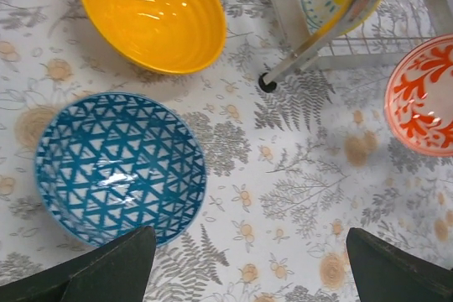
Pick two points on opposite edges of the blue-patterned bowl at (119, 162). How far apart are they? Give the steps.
Real span ≈ 11.5 cm
Opposite edges: (35, 170), (205, 168)
Span in pixels = √((205 - 35)² + (170 - 168)²) = 170 px
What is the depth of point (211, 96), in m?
0.350
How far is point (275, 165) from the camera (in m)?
0.378
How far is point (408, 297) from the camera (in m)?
0.092
